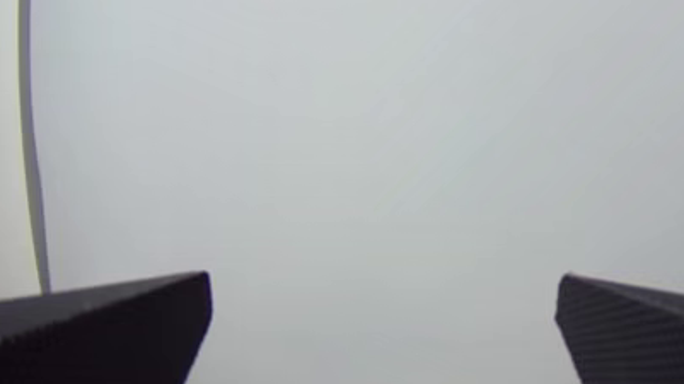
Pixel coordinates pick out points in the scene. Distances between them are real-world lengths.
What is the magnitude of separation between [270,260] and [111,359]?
571 millimetres

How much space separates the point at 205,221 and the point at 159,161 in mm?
87

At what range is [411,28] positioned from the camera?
1.722ft

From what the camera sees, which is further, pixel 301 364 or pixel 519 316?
pixel 301 364

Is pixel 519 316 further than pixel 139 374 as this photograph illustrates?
Yes

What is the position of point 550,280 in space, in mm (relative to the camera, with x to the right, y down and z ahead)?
(202, 90, 550)

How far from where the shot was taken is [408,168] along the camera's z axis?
563 millimetres

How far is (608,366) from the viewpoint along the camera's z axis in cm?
8.7

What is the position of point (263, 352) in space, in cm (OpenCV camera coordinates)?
(-9.3, 19.0, 67.7)

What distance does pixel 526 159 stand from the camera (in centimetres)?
52.6

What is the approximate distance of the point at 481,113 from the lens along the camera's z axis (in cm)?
52.6

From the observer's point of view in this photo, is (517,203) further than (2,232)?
No

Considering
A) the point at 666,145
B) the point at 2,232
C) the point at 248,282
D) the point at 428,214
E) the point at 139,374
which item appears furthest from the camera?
the point at 2,232

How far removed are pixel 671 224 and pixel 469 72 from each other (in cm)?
24.4

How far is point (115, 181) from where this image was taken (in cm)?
68.5

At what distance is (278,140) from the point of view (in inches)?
23.56

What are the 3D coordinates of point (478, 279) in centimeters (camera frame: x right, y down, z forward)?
(13.4, 8.8, 57.2)

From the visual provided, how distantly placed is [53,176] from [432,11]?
529mm

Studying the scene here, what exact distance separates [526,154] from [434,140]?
0.087 m

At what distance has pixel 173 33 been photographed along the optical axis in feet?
1.993

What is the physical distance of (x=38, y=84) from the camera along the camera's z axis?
0.693 m

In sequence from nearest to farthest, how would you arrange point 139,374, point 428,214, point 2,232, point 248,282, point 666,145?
point 139,374
point 666,145
point 428,214
point 248,282
point 2,232

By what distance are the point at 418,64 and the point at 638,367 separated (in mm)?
479
